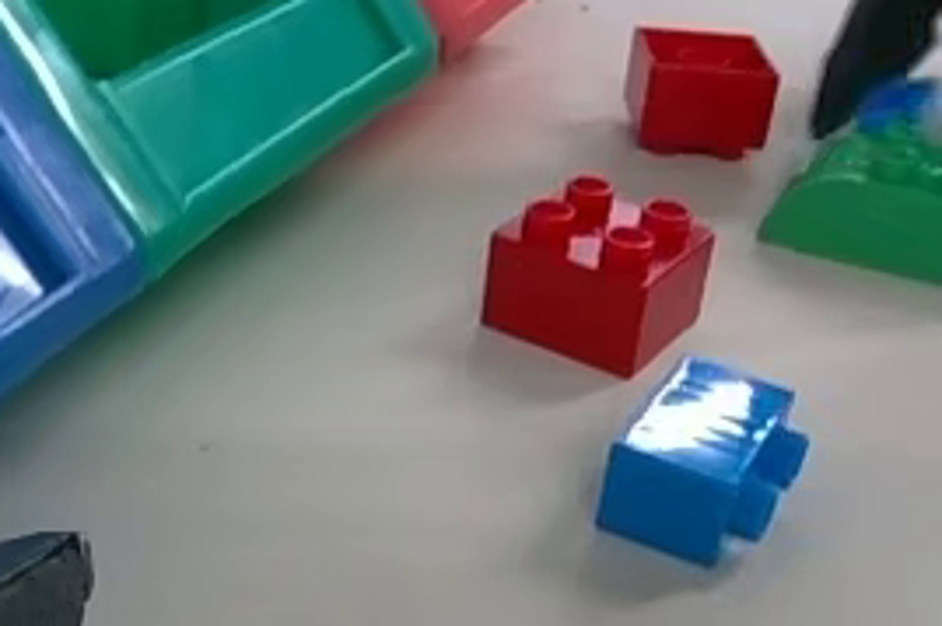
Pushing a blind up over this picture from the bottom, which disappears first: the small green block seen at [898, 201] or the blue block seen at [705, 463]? the blue block
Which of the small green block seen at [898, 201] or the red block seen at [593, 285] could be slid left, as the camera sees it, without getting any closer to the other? the red block
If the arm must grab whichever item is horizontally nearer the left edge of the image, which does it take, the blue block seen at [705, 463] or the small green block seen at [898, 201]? the blue block
